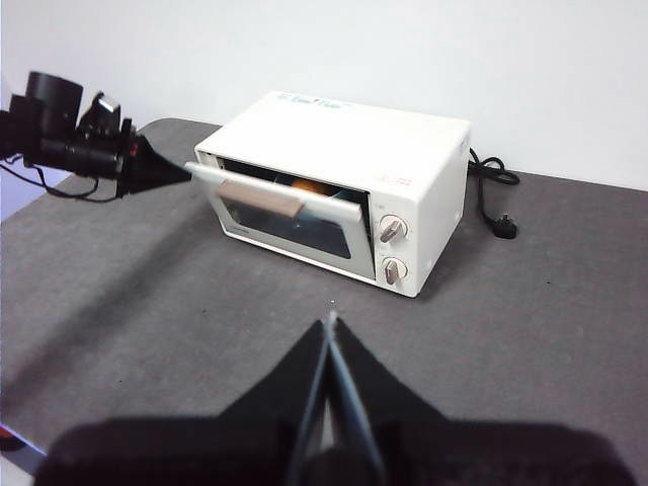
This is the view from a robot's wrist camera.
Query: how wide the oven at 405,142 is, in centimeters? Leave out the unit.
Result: 26.4
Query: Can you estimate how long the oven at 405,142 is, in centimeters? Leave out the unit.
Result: 41.3
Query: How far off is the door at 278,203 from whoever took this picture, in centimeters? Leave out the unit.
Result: 62.3
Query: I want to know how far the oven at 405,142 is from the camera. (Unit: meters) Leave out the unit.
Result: 0.632
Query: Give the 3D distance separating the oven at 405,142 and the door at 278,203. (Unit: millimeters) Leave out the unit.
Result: 194
